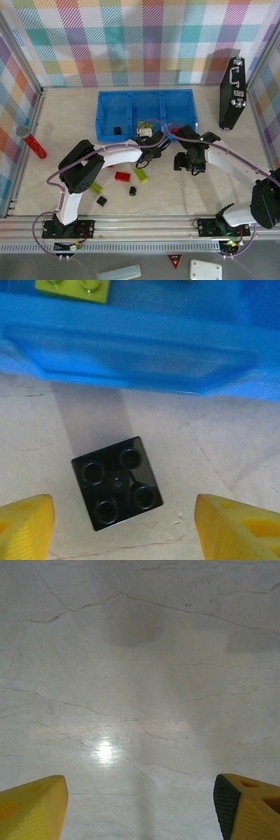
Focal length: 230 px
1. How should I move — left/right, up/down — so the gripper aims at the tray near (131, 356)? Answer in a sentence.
I'd say 0 centimeters to the right and 6 centimeters up.
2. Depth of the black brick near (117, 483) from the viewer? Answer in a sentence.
It's 9 centimeters away.
